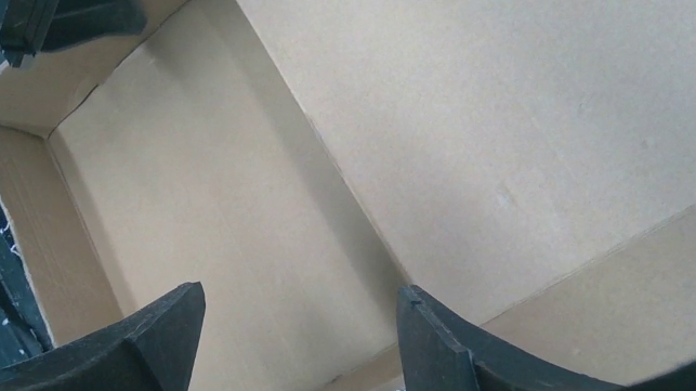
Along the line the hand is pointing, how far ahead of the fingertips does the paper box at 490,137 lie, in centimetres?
Still 7.5 centimetres.
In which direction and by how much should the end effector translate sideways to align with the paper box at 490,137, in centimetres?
8.0 centimetres right, roughly.
